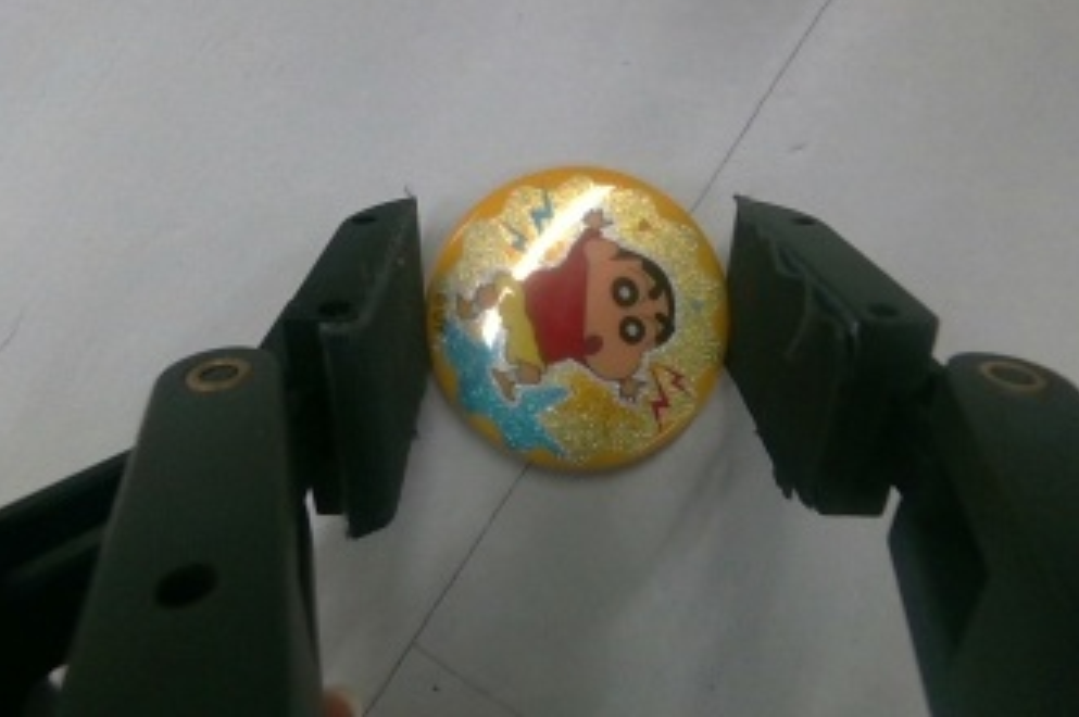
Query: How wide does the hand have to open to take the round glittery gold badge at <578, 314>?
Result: 4.0 centimeters
